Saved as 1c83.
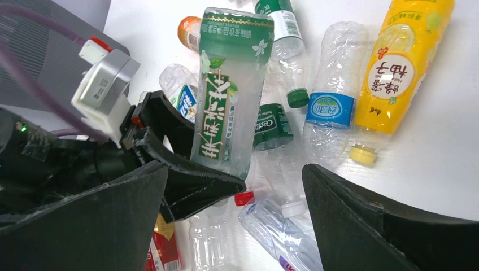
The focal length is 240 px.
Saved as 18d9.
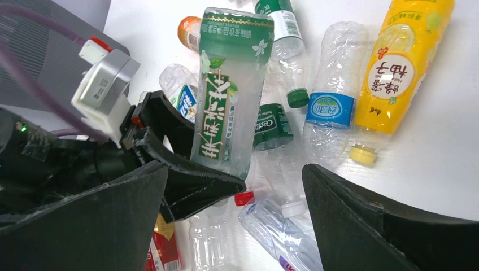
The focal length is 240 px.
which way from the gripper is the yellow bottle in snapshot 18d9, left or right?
right
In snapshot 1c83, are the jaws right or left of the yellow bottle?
left
